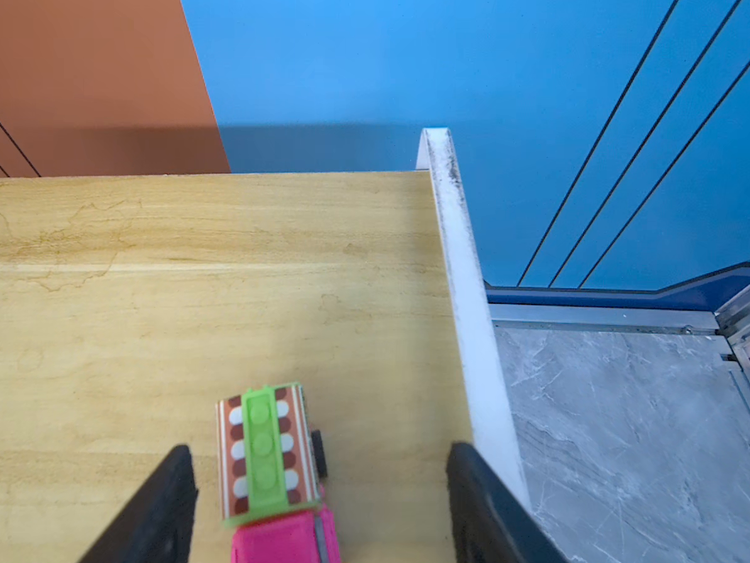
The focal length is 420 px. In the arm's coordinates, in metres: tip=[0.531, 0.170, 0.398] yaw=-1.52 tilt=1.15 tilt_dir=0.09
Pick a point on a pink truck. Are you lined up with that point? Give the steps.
Pink truck: pixel (276, 478)
Going straight down, the gripper lands at: (331, 493)
Offset right in the picture: about -0.013 m
Offset up in the picture: about 0.002 m
Picture right, in the arm's axes = (cos(yaw), sin(yaw)) = (cos(-1.52), sin(-1.52)) = (0.051, -0.999)
Picture up, in the arm's axes = (-sin(yaw), cos(yaw)) = (0.999, 0.051)
Move = offset right * picture right + offset up * picture up = -0.013 * (0.051, -0.999) + 0.002 * (0.999, 0.051) = (0.001, 0.013) m
New position = tip + move = (0.531, 0.170) + (0.001, 0.013) = (0.532, 0.183) m
Length of the move = sqrt(0.001^2 + 0.013^2) = 0.013 m
Lined up (within 0.02 m)? 0.013 < 0.02, so yes
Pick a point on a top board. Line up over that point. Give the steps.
Top board: pixel (25, 327)
Going straight down, the gripper lands at: (331, 493)
Offset right in the picture: about -0.126 m
Offset up in the picture: about 0.057 m
Picture right, in the arm's axes = (cos(yaw), sin(yaw)) = (cos(-1.52), sin(-1.52)) = (0.051, -0.999)
Picture up, in the arm's axes = (-sin(yaw), cos(yaw)) = (0.999, 0.051)
Move = offset right * picture right + offset up * picture up = -0.126 * (0.051, -0.999) + 0.057 * (0.999, 0.051) = (0.051, 0.129) m
New position = tip + move = (0.531, 0.170) + (0.051, 0.129) = (0.582, 0.299) m
Length of the move = sqrt(0.051^2 + 0.129^2) = 0.139 m
Lined up before moving (within 0.02 m)? 0.139 >= 0.02, so no
